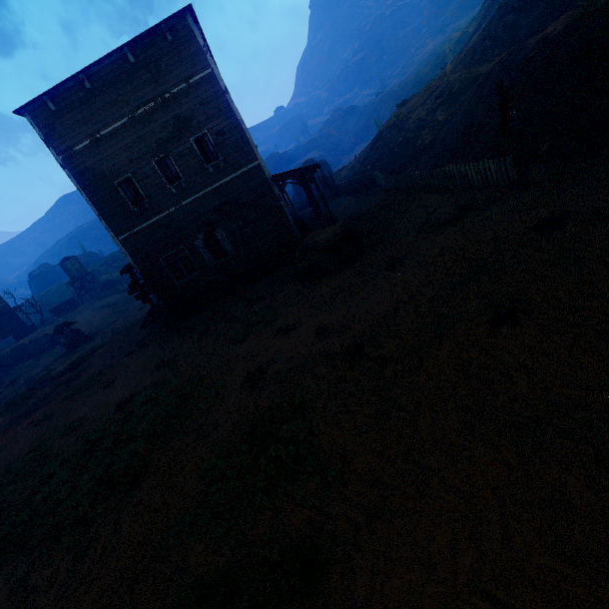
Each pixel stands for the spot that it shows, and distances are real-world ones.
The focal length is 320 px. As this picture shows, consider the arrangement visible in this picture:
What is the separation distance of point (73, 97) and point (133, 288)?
8243mm

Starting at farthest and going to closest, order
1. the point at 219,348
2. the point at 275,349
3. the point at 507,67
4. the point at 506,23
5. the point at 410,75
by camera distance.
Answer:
the point at 410,75 → the point at 506,23 → the point at 507,67 → the point at 219,348 → the point at 275,349

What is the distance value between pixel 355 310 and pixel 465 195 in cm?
718

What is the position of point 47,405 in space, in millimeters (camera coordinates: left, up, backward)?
(12334, -4866, -15164)

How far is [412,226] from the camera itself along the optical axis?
12322 mm

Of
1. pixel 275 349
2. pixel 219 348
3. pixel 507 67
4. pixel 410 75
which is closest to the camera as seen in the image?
pixel 275 349

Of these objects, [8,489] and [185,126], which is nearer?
[8,489]

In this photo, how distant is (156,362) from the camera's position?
496 inches

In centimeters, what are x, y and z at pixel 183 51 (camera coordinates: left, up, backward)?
(501, 1046, -1310)

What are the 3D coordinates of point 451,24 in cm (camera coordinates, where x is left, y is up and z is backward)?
(-3526, 6700, -7678)

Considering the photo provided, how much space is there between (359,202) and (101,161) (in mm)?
15104

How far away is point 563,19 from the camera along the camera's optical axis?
37.8ft

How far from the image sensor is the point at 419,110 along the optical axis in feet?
87.4

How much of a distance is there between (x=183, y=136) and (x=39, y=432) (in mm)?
13518

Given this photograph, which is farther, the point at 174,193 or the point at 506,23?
the point at 506,23

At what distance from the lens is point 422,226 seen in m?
11.6

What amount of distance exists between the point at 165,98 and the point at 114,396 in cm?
1245

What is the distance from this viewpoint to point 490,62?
874 inches

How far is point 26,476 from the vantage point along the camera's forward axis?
934cm

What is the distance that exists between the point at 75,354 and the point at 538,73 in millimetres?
30723

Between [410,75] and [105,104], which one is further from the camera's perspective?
[410,75]

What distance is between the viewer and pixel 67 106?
43.6ft

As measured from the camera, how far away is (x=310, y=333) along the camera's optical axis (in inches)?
330
